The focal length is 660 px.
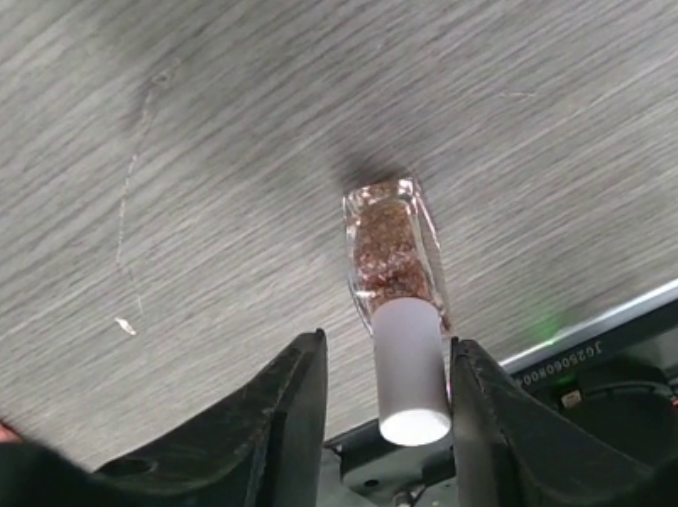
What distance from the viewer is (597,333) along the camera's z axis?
23.2 centimetres

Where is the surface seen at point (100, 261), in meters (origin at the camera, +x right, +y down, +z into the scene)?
(-0.065, 0.002, 0.189)

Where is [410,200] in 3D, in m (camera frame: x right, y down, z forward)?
(0.018, -0.013, 0.169)

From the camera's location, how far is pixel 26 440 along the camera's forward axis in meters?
0.243

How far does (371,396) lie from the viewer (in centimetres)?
24.5

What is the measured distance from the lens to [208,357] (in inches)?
8.69

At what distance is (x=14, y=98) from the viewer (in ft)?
0.507

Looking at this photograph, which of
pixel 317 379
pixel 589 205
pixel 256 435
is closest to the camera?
pixel 256 435

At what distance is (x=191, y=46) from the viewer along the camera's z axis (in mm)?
149

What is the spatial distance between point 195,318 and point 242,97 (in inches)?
3.08

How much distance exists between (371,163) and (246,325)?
0.233 feet

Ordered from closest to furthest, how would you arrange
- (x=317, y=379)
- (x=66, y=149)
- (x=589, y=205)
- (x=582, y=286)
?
(x=317, y=379) < (x=66, y=149) < (x=589, y=205) < (x=582, y=286)

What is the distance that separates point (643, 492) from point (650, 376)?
0.711ft

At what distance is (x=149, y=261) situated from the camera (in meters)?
0.190

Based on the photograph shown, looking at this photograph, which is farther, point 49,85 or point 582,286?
point 582,286

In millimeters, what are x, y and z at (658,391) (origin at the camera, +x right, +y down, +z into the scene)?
(114, 49, 226)

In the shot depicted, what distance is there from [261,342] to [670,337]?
143 mm

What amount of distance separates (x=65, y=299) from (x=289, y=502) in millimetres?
130

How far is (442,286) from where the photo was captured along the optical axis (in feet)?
0.531

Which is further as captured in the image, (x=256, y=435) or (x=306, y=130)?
(x=306, y=130)

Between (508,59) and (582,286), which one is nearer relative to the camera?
(508,59)

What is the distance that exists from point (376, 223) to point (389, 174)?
0.021m

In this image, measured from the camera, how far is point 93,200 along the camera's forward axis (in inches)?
6.88
